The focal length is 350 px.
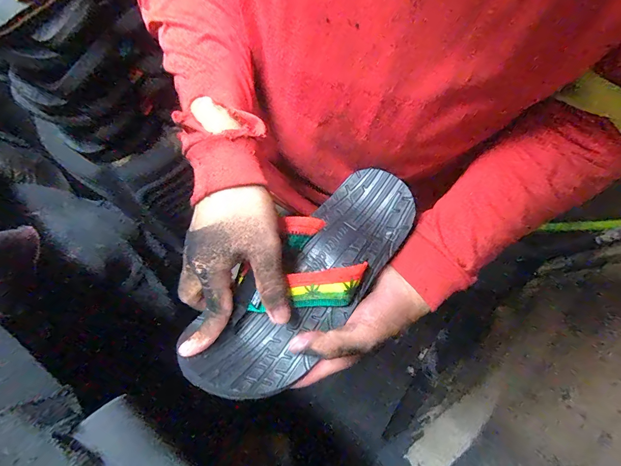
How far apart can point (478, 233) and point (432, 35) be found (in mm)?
162

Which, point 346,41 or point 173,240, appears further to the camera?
point 173,240

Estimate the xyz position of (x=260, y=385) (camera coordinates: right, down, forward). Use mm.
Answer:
(-40, 123, 281)

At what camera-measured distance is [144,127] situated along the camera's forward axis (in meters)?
0.63

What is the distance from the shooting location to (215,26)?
0.907 feet

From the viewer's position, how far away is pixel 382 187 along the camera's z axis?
32.7 centimetres

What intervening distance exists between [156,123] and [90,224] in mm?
268

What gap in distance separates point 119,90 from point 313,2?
44.0 centimetres

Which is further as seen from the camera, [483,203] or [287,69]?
[483,203]

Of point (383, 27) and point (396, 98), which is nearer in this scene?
point (383, 27)

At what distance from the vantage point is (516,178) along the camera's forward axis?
290 mm

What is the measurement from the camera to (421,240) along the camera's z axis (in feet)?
1.04

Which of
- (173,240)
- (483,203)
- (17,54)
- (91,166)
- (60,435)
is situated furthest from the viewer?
(173,240)

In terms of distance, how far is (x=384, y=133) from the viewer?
0.945 feet

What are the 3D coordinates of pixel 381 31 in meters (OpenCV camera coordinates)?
(0.045, -0.128, 0.222)

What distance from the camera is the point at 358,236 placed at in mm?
315

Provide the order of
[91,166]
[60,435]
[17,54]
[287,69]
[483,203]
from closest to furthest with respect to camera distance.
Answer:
[60,435], [287,69], [483,203], [17,54], [91,166]

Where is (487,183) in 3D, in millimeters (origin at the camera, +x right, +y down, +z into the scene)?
(153, -43, 302)

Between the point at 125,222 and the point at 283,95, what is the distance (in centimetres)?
67.0

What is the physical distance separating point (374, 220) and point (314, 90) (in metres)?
0.12

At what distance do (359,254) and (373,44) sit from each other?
0.532 feet

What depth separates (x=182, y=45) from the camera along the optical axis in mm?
275

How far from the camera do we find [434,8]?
0.675 ft
